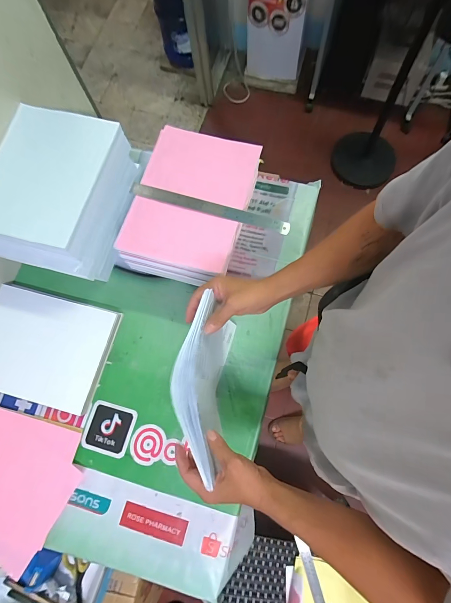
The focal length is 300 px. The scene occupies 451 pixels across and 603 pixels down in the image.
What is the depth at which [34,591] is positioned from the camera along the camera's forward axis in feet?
1.951

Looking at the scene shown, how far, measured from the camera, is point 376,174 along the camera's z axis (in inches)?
63.11

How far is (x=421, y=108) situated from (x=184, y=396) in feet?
6.307

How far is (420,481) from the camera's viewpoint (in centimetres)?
19.2

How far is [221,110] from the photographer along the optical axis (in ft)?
5.906

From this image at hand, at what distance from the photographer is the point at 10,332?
2.193ft

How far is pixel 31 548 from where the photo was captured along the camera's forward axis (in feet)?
1.797

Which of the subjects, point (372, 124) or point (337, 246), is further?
point (372, 124)

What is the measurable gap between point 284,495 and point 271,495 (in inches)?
0.69

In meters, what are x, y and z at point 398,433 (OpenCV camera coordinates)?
(0.138, 0.106, 0.214)

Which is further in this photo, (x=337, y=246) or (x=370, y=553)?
(x=337, y=246)

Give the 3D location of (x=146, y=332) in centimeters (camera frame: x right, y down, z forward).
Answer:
(-16.5, 7.7, 66.0)

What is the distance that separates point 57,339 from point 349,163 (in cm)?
155.3

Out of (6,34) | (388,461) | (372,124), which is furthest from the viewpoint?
(372,124)

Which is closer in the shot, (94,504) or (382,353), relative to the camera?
(382,353)

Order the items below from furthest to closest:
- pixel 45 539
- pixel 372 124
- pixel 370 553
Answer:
pixel 372 124 > pixel 45 539 > pixel 370 553

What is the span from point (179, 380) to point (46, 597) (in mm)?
633

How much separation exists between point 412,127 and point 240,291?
1.735 metres

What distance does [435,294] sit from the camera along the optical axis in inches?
7.77

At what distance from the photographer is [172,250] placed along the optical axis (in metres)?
0.577

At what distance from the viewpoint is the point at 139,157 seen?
791mm

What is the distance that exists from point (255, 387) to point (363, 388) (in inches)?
13.77

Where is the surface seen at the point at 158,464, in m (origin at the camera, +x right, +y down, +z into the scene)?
(-0.127, 0.325, 0.567)
